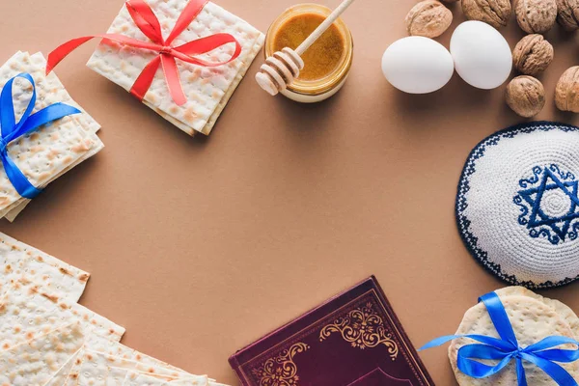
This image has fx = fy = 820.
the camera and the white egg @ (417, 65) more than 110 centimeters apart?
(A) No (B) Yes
(A) No
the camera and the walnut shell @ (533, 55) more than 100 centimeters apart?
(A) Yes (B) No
(B) No
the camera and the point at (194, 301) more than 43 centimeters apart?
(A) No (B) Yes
(B) Yes
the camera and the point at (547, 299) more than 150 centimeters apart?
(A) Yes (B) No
(B) No
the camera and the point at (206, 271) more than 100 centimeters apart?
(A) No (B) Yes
(A) No
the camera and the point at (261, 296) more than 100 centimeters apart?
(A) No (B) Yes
(A) No
